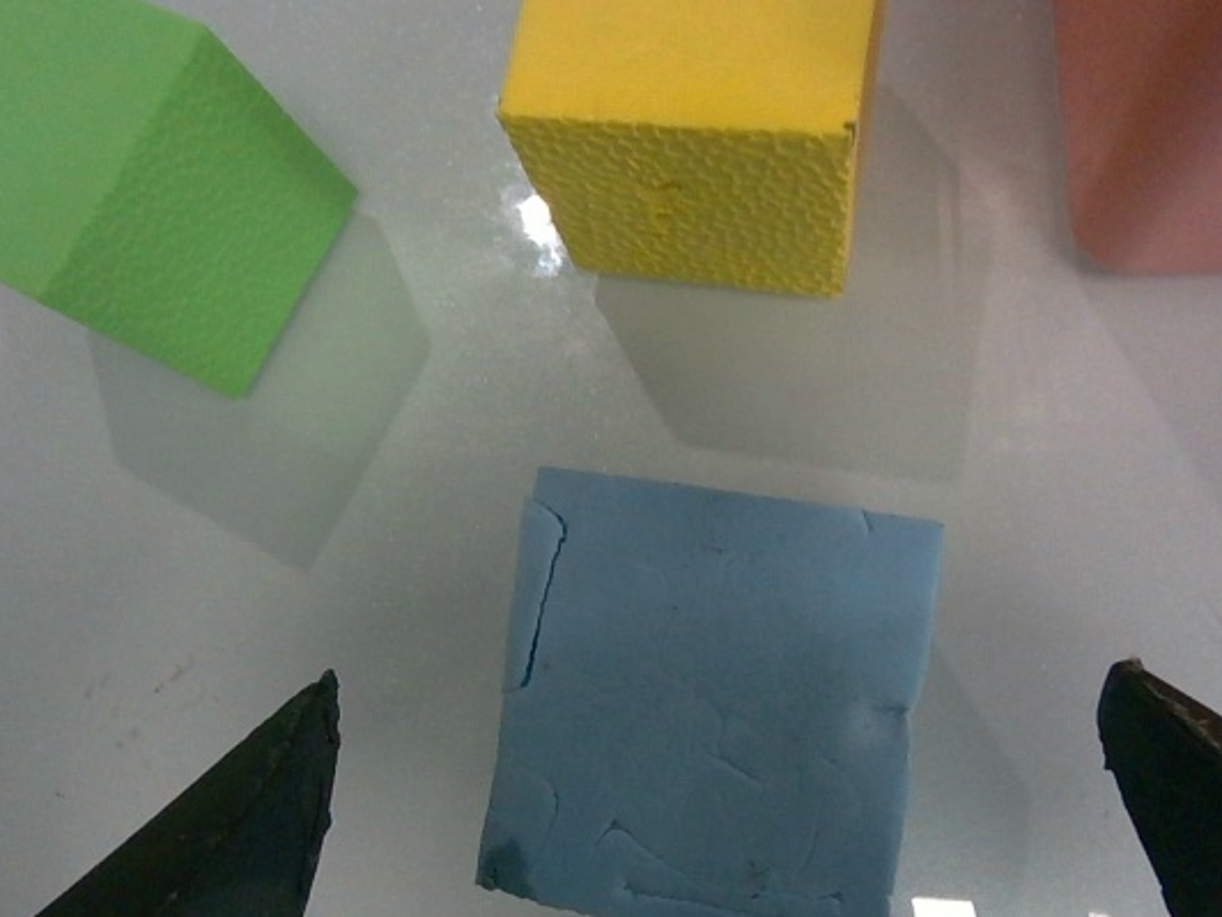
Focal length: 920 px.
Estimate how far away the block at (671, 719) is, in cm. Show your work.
Actual span ≈ 5.4 cm
Edge pixels: (504, 697), (905, 752)
Apparent span = √((905 − 504)² + (752 − 697)²) = 405 px
Depth = focal length × actual span ÷ apparent span = 920 × 5.4 ÷ 405 = 12.3 cm
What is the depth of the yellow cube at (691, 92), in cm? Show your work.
Actual span ≈ 6.1 cm
Edge pixels: (508, 71), (861, 112)
Apparent span = √((861 − 508)² + (112 − 71)²) = 355 px
Depth = focal length × actual span ÷ apparent span = 920 × 6.1 ÷ 355 = 15.8 cm
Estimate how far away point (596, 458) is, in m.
0.21
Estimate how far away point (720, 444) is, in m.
0.21
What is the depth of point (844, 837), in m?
0.12
